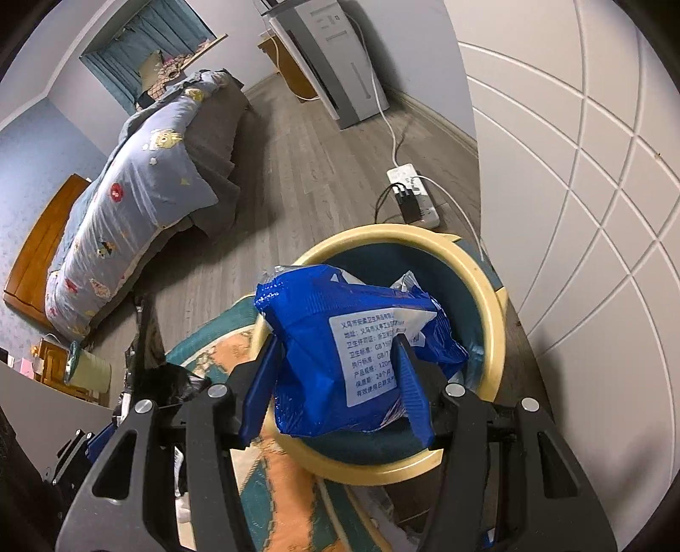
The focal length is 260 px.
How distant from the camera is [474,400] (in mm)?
66

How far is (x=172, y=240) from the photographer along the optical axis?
1184 millimetres

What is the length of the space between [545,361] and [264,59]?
3450mm

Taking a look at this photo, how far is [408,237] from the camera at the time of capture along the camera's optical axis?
25.5cm

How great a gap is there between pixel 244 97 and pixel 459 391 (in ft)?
8.373

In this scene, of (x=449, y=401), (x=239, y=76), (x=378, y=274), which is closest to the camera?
(x=449, y=401)

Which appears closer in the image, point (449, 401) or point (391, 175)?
point (449, 401)

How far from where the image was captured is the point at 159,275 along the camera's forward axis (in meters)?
1.092

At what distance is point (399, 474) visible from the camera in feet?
0.521

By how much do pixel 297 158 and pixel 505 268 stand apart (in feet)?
2.943

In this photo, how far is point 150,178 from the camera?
2.139 feet

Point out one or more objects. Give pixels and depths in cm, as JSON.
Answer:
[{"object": "bin", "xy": [488, 305], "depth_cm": 18.7}, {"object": "blue wrapper", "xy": [352, 348], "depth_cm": 9.7}]

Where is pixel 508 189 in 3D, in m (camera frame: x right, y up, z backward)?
(0.214, 0.110, -0.260)

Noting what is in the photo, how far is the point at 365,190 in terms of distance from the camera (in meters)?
0.717

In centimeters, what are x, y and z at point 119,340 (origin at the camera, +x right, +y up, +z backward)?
(-122.4, -35.3, -106.1)

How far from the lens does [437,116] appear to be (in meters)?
0.645

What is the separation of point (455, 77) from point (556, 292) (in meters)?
0.513

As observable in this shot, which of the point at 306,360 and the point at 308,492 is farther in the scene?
the point at 308,492
